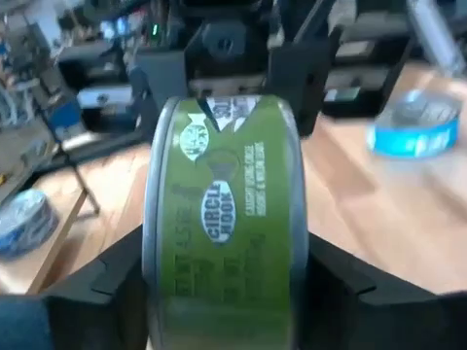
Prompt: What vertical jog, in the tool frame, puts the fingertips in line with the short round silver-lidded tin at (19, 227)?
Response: 109 mm down

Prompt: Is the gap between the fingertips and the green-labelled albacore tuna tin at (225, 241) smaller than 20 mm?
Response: no

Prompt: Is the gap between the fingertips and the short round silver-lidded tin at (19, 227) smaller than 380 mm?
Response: yes

